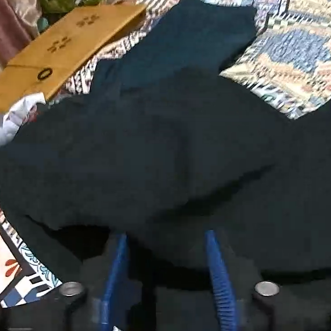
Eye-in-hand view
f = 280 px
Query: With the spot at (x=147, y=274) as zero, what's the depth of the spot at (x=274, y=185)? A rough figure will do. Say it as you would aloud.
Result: Three centimetres
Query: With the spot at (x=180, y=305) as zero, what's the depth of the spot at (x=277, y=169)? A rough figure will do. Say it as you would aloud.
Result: Five centimetres
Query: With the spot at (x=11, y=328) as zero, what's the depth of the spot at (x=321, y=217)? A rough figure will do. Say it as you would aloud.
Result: Eleven centimetres
